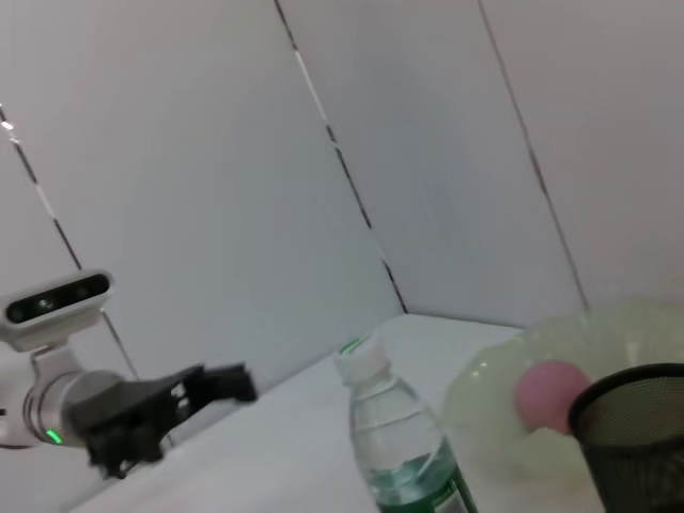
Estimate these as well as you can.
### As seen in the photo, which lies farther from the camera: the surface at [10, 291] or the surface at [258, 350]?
The surface at [258, 350]

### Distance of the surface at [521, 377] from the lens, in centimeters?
Around 56.8 cm

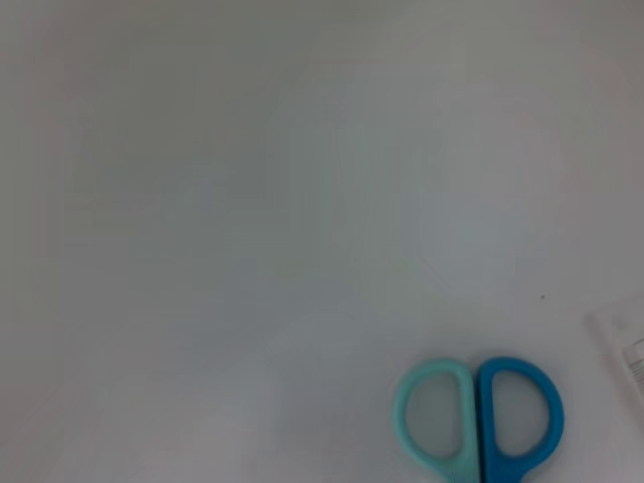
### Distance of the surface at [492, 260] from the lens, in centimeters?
Around 20.7 cm

